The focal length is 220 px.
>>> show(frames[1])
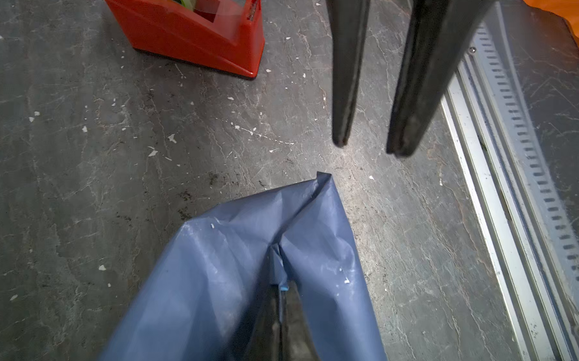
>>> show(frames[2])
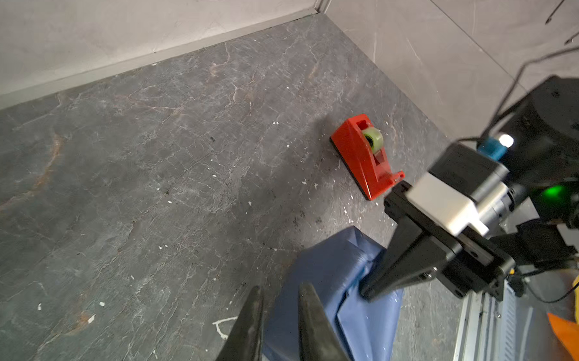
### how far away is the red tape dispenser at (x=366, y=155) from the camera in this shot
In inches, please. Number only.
16.4

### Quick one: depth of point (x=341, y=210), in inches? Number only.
16.2

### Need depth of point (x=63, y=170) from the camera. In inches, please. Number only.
10.3

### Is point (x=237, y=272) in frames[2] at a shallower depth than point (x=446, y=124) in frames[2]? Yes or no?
Yes.

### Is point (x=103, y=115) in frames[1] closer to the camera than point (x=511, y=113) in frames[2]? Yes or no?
No.

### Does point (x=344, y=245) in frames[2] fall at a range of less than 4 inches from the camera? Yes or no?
No.

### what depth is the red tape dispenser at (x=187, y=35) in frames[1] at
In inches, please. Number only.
8.7

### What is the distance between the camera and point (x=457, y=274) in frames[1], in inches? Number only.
9.9

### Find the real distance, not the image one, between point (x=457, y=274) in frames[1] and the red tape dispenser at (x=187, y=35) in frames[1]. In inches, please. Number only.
15.0

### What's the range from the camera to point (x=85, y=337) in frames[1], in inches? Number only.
7.1

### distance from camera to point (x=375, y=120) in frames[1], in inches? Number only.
11.2

